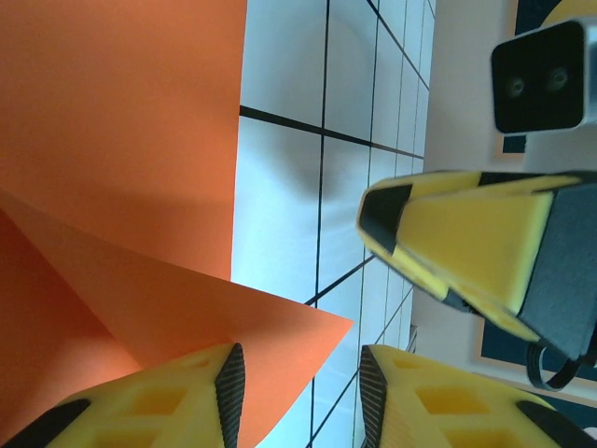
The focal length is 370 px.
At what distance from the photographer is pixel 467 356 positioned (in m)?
0.643

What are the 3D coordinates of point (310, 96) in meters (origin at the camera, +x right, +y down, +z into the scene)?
(0.007, -0.069, 0.195)

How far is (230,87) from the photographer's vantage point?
0.441 ft

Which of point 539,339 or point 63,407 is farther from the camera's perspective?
point 539,339

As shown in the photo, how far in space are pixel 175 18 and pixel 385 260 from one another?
0.380 feet

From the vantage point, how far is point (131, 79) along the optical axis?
98 mm

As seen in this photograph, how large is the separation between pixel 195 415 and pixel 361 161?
0.811 feet

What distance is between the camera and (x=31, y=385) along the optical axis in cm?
8.3

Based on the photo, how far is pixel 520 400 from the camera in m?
0.064

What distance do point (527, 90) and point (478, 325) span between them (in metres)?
0.562

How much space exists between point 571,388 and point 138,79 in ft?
2.472

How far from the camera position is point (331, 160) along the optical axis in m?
0.231

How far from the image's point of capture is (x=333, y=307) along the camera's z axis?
0.258 metres

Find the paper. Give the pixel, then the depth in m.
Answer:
[121,140], 0.097 m

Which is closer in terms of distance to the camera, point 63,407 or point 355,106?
point 63,407

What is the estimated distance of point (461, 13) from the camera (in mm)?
572

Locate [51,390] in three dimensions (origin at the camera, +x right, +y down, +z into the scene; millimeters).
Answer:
(-58, 39, 87)

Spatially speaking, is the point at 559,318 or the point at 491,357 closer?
the point at 559,318
